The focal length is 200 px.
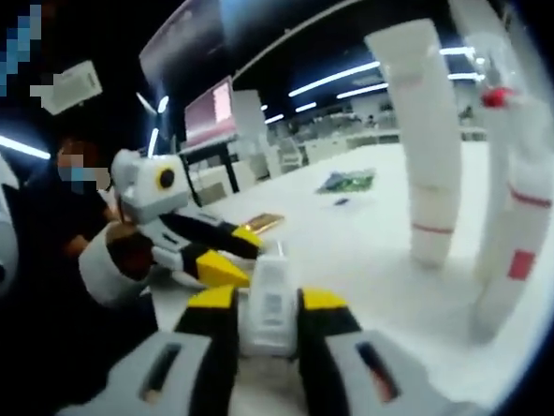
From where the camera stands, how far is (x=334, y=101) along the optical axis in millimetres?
4563

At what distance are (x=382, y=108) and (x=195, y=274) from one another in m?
5.564

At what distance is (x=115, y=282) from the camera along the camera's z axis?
18.3 centimetres

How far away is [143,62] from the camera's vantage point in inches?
24.77

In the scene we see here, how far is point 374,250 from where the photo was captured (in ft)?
0.571

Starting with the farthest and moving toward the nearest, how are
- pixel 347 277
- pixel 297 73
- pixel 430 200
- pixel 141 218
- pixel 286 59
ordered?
pixel 297 73, pixel 286 59, pixel 141 218, pixel 347 277, pixel 430 200

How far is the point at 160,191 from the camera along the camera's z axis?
186 millimetres

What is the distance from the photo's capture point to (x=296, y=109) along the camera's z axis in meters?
4.843

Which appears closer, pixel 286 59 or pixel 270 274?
pixel 270 274

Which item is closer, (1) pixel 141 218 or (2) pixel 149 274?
(1) pixel 141 218

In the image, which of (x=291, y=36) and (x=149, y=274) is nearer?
(x=149, y=274)

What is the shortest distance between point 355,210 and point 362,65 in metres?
5.067

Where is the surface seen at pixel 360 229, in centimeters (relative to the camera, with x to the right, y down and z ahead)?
(10.1, 2.6, 22.0)

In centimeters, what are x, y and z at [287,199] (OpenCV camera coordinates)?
(2.3, -1.9, 41.6)

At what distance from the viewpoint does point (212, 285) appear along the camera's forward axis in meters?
0.157

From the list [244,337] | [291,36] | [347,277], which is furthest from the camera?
[291,36]

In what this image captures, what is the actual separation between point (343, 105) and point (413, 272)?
548.6cm

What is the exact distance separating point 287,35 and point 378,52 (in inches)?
134.27

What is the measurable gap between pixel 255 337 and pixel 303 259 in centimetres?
12.7

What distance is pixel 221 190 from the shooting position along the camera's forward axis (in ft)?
6.513

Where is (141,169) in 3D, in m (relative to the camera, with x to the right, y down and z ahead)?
(-0.138, -0.039, 0.164)

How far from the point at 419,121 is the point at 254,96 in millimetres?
5234

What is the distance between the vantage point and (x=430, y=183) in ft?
0.343
